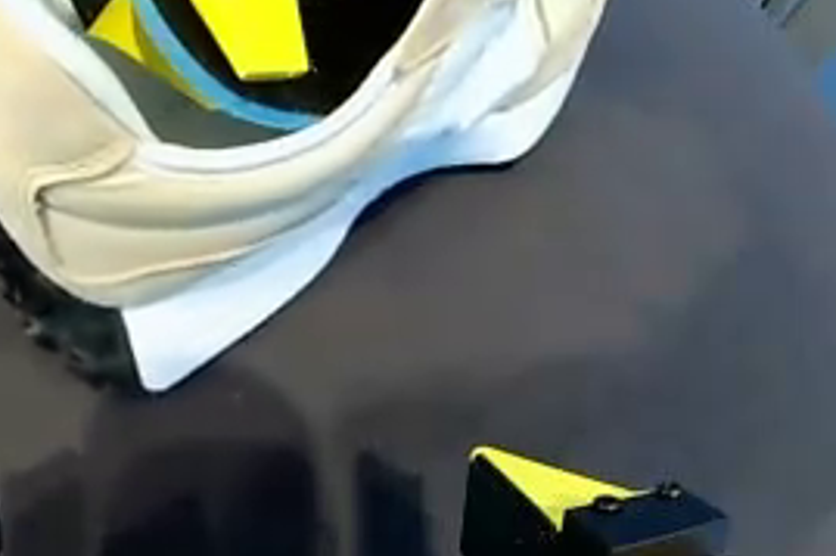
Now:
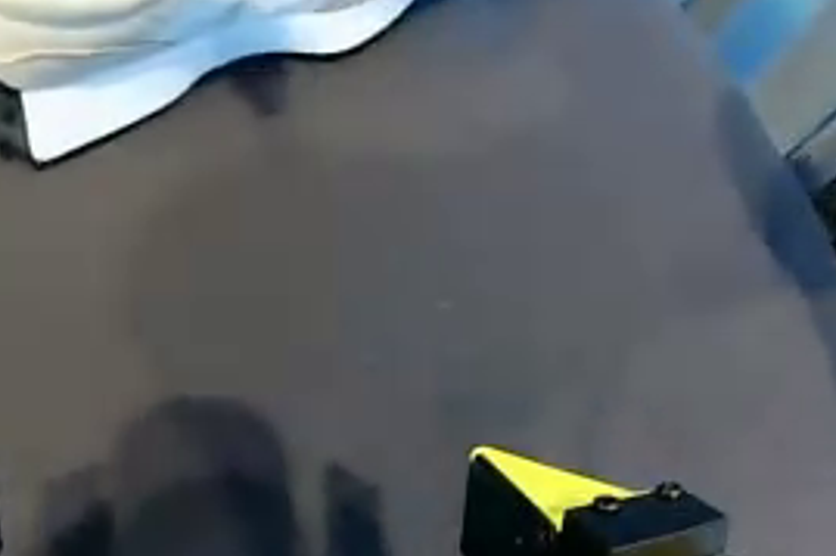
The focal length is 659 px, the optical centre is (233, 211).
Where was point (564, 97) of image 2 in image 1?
[746, 240]
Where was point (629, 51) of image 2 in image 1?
[797, 162]
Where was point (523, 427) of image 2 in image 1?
out of view
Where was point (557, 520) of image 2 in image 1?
on the gripper
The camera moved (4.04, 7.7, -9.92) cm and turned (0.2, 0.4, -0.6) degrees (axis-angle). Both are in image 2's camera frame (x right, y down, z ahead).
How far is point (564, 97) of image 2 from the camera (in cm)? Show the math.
Same point in image 1: (746, 240)
Lens distortion: too large to triangulate
Depth by eye ≈ 32.1 cm
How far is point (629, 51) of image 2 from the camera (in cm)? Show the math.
Same point in image 1: (797, 162)
Lens distortion: too large to triangulate
Depth by eye ≈ 34.1 cm
